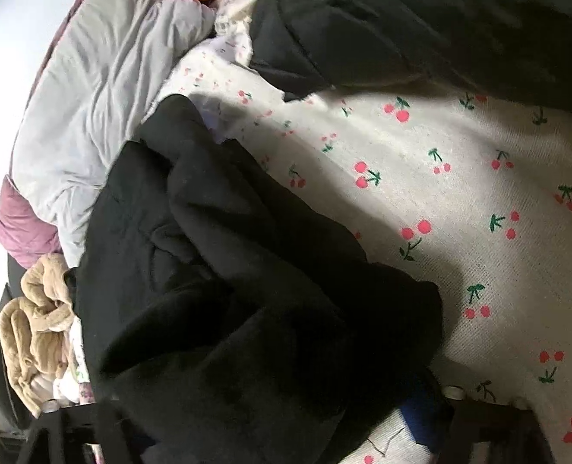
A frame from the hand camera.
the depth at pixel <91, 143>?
46.6 cm
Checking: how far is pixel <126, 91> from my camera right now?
42.9 cm
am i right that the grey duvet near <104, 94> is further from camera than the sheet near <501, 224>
yes
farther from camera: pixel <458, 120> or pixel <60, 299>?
pixel <60, 299>
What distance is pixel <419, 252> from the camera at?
9.6 cm
